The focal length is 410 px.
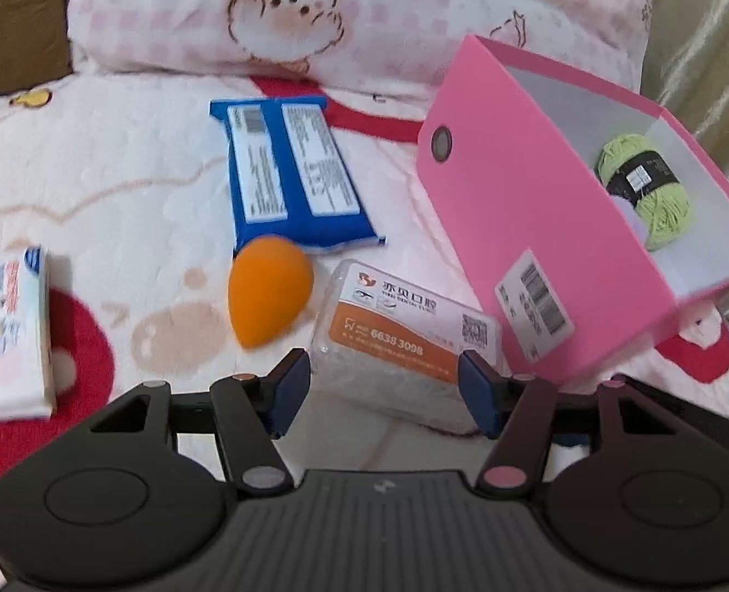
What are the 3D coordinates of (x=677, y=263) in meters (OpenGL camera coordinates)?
(0.322, 0.027, -0.334)

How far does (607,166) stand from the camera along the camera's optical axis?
1.105 feet

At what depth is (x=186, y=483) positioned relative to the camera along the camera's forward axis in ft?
0.190

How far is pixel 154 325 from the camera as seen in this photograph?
0.576 ft

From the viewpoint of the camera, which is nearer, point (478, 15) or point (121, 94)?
point (121, 94)

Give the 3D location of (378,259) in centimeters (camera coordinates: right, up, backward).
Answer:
(0.8, 2.1, -23.5)

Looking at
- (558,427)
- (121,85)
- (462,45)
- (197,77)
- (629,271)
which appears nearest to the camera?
(558,427)

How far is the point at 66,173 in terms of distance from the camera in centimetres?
19.0

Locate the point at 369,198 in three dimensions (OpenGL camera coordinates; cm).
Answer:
(0.3, 6.2, -25.7)

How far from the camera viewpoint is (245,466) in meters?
0.066

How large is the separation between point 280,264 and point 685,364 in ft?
1.074

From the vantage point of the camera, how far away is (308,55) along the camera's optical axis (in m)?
0.281

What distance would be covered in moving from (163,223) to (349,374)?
0.130 meters

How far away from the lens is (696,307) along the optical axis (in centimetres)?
15.8

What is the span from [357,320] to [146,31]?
259 mm

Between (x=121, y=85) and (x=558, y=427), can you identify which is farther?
(x=121, y=85)

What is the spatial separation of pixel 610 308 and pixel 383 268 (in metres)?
0.126

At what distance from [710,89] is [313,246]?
783 millimetres

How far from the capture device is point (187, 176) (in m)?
0.222

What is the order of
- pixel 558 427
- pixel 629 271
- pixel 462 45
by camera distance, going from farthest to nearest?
1. pixel 462 45
2. pixel 629 271
3. pixel 558 427

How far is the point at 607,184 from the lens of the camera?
1.124 ft

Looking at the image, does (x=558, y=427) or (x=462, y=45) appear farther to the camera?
(x=462, y=45)

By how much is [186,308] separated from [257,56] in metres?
0.203
